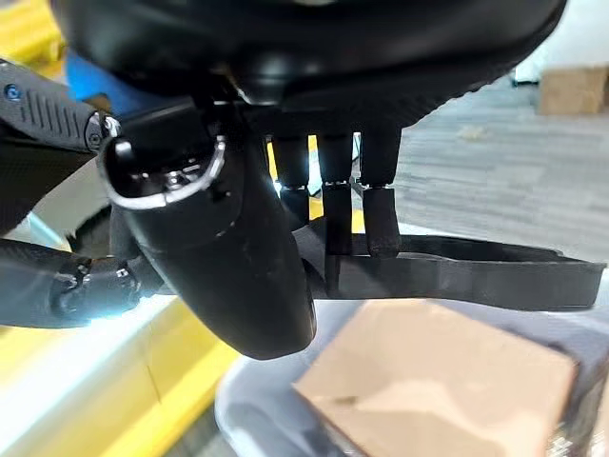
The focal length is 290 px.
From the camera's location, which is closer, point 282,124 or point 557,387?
point 282,124

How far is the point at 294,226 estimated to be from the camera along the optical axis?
0.130 metres

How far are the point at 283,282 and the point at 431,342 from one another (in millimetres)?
429

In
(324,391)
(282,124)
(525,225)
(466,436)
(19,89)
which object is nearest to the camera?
(282,124)

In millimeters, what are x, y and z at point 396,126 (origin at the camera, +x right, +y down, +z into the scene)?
(25, -29, 76)

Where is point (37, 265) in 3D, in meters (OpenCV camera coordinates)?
(-0.111, 0.012, 0.119)

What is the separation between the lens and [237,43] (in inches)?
1.72

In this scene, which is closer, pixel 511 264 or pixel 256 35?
pixel 256 35

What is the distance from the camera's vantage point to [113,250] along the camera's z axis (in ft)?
0.465

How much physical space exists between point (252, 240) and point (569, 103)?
5.735 feet

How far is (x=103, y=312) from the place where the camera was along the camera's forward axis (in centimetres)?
13.1

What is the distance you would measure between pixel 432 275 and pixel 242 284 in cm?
8.5

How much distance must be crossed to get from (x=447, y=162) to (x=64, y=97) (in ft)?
4.964

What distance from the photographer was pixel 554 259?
138 mm

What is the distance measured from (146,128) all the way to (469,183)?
138.0cm

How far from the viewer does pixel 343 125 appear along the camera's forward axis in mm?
72

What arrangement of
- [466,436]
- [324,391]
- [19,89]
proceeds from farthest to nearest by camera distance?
[324,391] → [466,436] → [19,89]

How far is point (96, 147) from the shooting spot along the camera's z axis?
0.127m

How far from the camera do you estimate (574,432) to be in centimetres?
30.1

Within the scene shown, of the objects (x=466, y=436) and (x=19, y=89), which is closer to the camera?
(x=19, y=89)

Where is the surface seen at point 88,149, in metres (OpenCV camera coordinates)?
(-0.095, -0.039, 0.127)

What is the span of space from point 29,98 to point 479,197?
1.295m

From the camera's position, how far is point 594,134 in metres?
1.111
